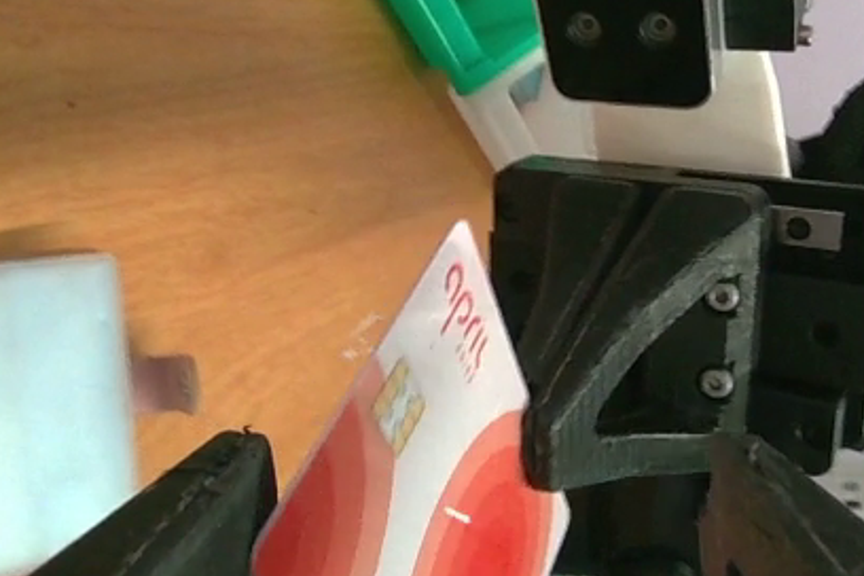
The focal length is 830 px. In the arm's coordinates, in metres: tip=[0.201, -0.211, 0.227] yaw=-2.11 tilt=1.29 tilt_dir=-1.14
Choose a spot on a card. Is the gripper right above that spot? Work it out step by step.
Card: at (407, 549)
Going straight down, the gripper lands at: (361, 482)
Gap right in the image ≈ 0.015 m
Gap up in the image ≈ -0.007 m
Image right, in the arm's axes = (cos(yaw), sin(yaw)) = (cos(-2.11), sin(-2.11)) = (-0.513, -0.858)
Image up, in the arm's axes = (-sin(yaw), cos(yaw)) = (0.858, -0.513)
Move = gap right * image right + gap up * image up = 0.015 * (-0.513, -0.858) + (-0.007) * (0.858, -0.513) = (-0.014, -0.009) m
New position = tip + move = (0.201, -0.211) + (-0.014, -0.009) = (0.187, -0.220) m
Length of the move = sqrt((-0.014)^2 + (-0.009)^2) = 0.017 m
Lined up (within 0.02 m)? 0.017 < 0.02, so yes
